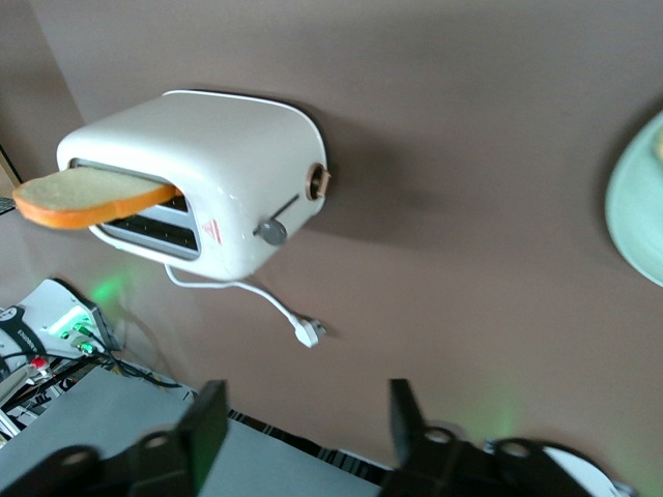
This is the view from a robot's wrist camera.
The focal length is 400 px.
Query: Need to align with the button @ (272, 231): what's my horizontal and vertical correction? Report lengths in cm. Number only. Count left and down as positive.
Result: (+4.3, -4.5)
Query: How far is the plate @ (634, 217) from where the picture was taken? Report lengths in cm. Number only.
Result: 33.0
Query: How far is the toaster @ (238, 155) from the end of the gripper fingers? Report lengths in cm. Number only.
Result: 22.9
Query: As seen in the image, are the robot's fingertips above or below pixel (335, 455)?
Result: above
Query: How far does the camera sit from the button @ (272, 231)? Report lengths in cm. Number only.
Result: 33.1
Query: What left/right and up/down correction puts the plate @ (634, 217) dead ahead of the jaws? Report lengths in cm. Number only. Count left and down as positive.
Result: (-25.8, -5.6)
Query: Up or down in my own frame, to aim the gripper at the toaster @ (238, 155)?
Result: up
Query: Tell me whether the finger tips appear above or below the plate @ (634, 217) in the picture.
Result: below
